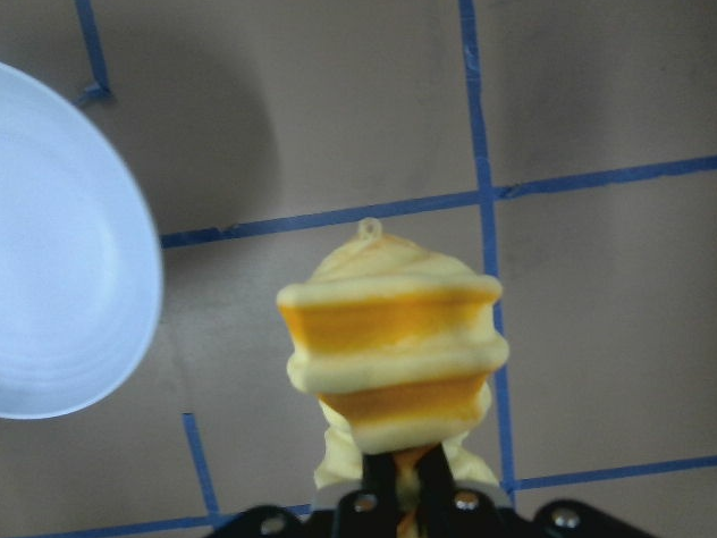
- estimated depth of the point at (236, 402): 0.410 m
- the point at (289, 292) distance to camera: 0.135 m
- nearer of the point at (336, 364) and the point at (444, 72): The point at (336, 364)
